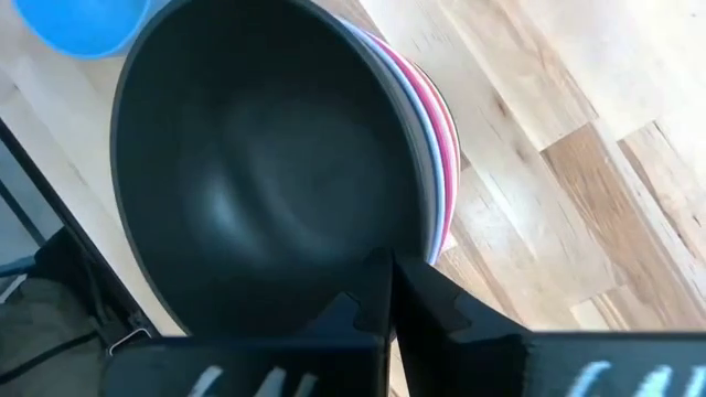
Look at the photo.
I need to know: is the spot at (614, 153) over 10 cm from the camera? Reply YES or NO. YES.
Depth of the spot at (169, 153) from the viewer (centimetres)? Approximately 16.3 cm.
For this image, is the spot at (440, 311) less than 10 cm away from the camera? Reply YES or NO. YES.
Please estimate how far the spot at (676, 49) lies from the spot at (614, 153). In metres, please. Approximately 0.070 m.
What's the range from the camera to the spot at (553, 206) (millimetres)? Approximately 264 mm.
